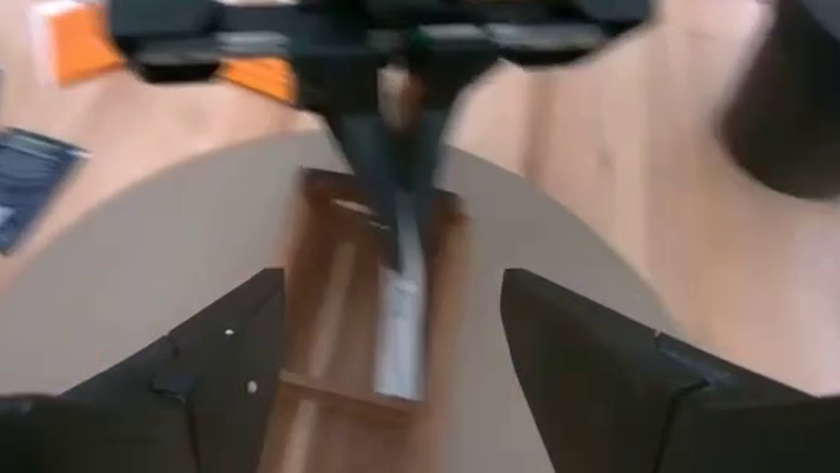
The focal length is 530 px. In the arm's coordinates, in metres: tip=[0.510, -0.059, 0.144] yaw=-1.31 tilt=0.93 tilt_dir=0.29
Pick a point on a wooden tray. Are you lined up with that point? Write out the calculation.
Wooden tray: pixel (352, 438)
Spot straight below the gripper: (390, 380)
Gap right in the picture ≈ -0.015 m
Gap up in the picture ≈ -0.009 m
Picture right, in the arm's axes = (cos(yaw), sin(yaw)) = (cos(-1.31), sin(-1.31)) = (0.258, -0.966)
Picture up, in the arm's axes = (-sin(yaw), cos(yaw)) = (0.966, 0.258)
Move = gap right * picture right + gap up * picture up = -0.015 * (0.258, -0.966) + (-0.009) * (0.966, 0.258) = (-0.013, 0.012) m
Target = tip + move = (0.510, -0.059) + (-0.013, 0.012) = (0.497, -0.047) m
Distance to move = sqrt((-0.013)^2 + 0.012^2) = 0.018 m
Lined up (within 0.02 m)? 0.018 < 0.02, so yes
